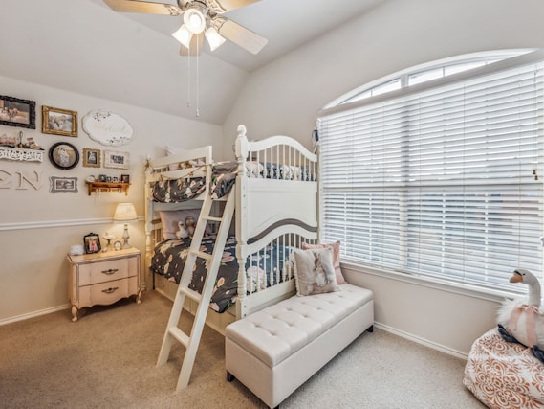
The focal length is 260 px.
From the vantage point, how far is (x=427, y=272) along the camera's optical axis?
2.20 meters

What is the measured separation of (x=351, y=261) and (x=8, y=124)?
3788mm

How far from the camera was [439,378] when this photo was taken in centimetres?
178

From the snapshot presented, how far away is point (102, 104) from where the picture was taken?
330cm

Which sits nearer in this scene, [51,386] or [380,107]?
[51,386]

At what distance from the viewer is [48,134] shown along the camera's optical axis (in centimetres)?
297

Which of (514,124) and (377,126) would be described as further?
(377,126)

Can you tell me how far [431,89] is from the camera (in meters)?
2.12

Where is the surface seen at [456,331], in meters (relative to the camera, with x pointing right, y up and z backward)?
(1.50, -1.03, -2.01)

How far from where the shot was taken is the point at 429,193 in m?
2.17

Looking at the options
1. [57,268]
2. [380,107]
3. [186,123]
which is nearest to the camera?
[380,107]

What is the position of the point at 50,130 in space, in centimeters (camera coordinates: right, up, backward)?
(-243, 81, -296)

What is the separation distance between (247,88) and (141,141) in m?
1.71

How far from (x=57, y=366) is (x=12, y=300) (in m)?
1.32

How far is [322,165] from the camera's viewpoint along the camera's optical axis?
2947 millimetres

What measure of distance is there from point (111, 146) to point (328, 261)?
3.04m

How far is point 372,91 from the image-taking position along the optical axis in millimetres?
2629

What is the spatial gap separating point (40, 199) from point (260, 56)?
3078mm

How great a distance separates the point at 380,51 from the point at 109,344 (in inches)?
145

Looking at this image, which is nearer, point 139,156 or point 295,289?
point 295,289

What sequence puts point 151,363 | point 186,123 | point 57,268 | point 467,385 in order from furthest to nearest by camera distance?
point 186,123
point 57,268
point 151,363
point 467,385

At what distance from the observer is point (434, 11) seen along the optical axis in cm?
209

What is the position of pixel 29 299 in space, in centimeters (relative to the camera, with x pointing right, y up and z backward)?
(-261, -102, -292)
